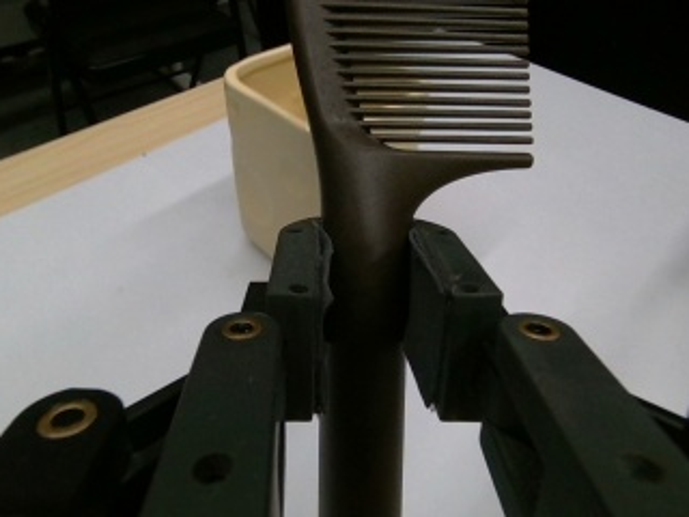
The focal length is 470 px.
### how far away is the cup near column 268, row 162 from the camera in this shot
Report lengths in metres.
0.232 m

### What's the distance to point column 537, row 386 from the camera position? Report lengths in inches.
2.4 in

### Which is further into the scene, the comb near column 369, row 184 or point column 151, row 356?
Point column 151, row 356

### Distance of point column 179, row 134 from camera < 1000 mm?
Yes

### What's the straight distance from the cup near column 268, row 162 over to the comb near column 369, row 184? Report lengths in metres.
0.143 m

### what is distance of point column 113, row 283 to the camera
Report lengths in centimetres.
27.0 cm

